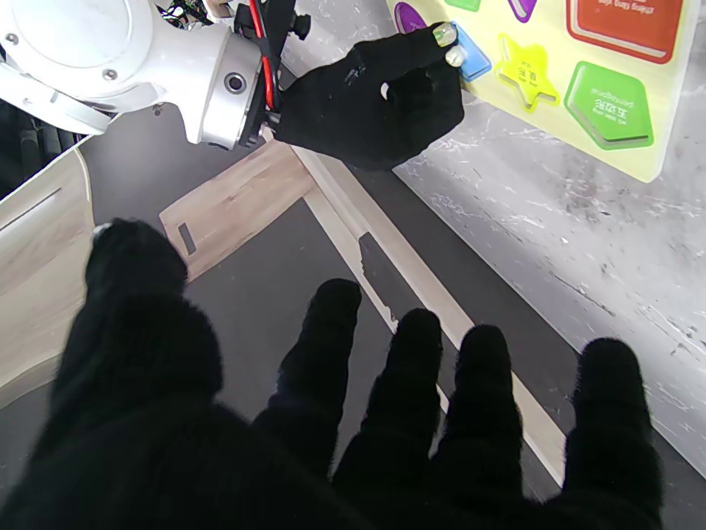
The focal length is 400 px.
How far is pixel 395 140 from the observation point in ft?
0.938

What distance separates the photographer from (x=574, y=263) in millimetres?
344

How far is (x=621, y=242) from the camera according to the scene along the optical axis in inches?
10.58

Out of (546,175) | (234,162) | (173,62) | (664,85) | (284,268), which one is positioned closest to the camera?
(664,85)

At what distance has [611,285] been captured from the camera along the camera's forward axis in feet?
1.035

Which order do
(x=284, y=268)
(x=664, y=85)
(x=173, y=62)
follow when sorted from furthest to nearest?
(x=284, y=268) → (x=173, y=62) → (x=664, y=85)

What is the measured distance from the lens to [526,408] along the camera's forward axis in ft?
1.615

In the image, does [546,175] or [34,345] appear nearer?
[546,175]

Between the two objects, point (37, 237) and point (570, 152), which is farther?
point (37, 237)

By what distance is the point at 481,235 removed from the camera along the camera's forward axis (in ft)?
1.669

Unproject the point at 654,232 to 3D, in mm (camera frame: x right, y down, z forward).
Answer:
(173, -19, 234)

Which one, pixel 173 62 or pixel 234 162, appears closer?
pixel 173 62

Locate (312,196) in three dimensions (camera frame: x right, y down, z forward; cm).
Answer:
(-7.3, -12.5, 72.8)

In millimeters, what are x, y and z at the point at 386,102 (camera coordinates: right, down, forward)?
(23, -110, 273)

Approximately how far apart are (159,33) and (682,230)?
302 mm

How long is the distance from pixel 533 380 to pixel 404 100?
379 mm

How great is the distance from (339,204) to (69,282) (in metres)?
0.543

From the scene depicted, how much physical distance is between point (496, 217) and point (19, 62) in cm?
40.0

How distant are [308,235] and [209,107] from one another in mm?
456

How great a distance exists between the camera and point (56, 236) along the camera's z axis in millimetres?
829

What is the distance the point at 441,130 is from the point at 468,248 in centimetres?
31.8

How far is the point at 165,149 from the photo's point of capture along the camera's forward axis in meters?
0.919

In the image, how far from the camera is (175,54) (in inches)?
8.78
